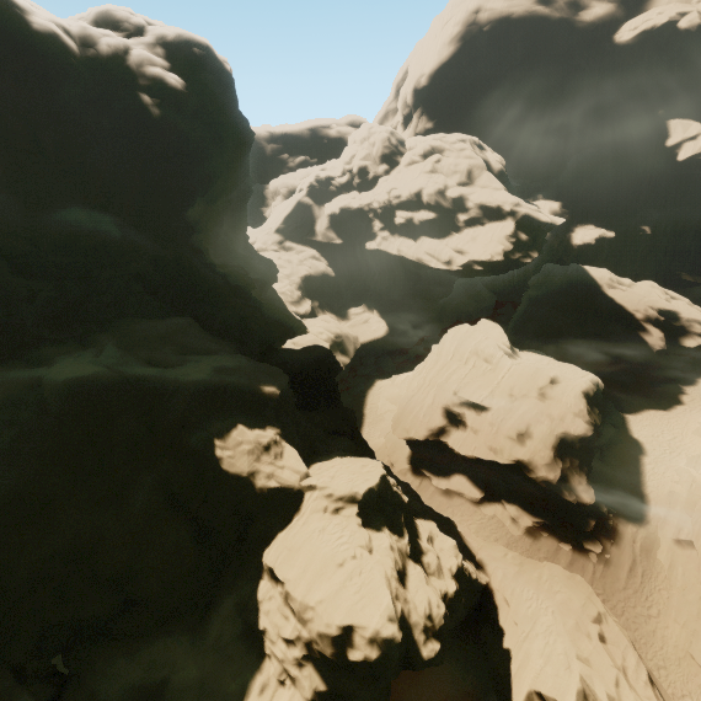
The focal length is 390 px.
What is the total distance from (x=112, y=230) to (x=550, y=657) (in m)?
31.1

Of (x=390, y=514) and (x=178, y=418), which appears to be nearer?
(x=390, y=514)

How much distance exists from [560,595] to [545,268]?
1850 inches

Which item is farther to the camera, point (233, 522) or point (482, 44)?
point (482, 44)

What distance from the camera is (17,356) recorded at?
66.1 feet

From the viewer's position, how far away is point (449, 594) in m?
16.7

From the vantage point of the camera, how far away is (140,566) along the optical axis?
15.6 meters

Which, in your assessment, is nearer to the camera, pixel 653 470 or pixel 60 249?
pixel 60 249

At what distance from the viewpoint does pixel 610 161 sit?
71.1 meters

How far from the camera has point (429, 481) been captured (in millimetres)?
31490

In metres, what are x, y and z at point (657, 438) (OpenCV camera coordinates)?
(26.19, 7.60, 34.04)

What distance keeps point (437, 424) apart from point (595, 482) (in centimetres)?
1231

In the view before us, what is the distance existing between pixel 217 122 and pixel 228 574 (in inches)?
1241

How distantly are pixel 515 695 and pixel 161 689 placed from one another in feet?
46.5

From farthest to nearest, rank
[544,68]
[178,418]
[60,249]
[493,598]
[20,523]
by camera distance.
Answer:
[544,68]
[60,249]
[493,598]
[178,418]
[20,523]

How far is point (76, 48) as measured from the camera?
2728 cm

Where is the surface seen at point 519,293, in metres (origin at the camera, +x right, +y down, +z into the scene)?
(29.41, -9.81, 70.01)

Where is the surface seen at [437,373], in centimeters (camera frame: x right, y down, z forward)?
(788, 216, 3616)

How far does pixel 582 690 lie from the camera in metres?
15.3

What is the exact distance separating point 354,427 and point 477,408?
34.4 ft

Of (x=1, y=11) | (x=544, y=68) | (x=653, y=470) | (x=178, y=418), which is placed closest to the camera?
(x=178, y=418)

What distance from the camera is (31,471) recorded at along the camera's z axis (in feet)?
51.1

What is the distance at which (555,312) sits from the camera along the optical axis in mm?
50008
